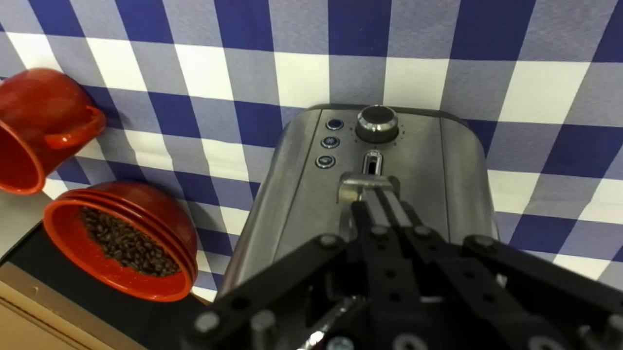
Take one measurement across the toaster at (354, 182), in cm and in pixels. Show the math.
Physical size: about 14.6 cm
Edges: (253, 203), (484, 156)
Size in the image = sqrt((484 - 253)^2 + (203 - 156)^2) = 236 px
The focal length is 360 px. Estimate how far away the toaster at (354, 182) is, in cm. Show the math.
Depth = focal length * physical size / size in the image = 360 * 14.6 / 236 = 22.3 cm
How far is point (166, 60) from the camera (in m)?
0.287
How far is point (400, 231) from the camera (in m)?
0.134
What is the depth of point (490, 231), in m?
0.180
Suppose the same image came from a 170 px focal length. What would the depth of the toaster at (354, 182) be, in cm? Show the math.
Depth = focal length * physical size / size in the image = 170 * 14.6 / 236 = 10.5 cm
